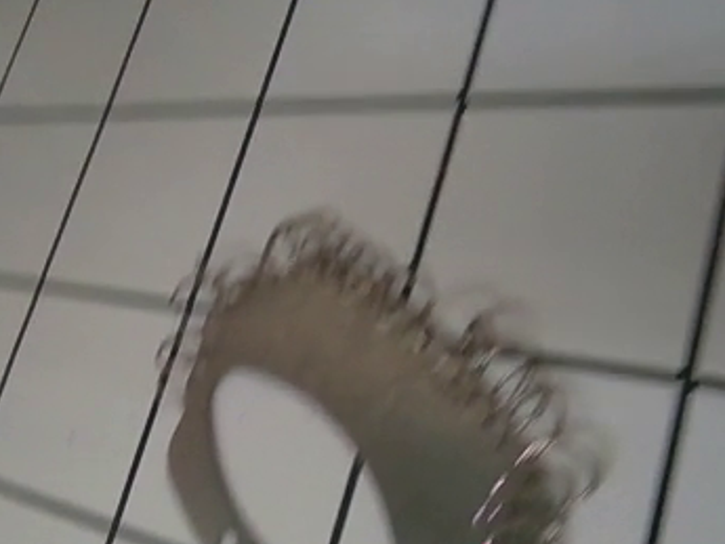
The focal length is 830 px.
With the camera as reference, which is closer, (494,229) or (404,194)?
(494,229)

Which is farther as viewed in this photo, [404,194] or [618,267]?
[404,194]

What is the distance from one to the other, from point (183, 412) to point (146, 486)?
0.034m

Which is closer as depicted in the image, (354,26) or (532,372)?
(532,372)

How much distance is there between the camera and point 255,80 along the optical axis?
400 mm

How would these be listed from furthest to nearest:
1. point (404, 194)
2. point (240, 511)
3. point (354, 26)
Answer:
1. point (354, 26)
2. point (404, 194)
3. point (240, 511)

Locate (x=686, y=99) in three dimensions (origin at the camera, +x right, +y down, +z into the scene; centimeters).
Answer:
(10.9, -5.8, 30.5)

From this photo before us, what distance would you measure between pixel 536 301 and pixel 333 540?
0.110 meters

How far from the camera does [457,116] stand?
343 millimetres

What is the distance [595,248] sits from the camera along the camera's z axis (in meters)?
0.295

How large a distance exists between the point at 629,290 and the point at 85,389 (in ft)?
0.763

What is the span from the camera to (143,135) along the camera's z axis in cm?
41.8

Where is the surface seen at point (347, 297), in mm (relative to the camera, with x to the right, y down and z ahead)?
(-6, 10, 324)

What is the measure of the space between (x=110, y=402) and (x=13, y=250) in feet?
0.406

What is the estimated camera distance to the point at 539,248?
11.95 inches

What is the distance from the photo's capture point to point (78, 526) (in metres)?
0.334

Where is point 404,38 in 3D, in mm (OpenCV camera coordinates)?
(17, -98, 372)

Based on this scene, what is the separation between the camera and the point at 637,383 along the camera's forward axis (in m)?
0.270

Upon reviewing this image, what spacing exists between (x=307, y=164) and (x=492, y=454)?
0.154 meters

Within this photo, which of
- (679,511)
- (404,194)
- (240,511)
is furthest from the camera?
(404,194)

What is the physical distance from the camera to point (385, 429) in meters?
0.296

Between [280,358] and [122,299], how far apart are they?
9.7 cm

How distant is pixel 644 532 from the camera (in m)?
0.250
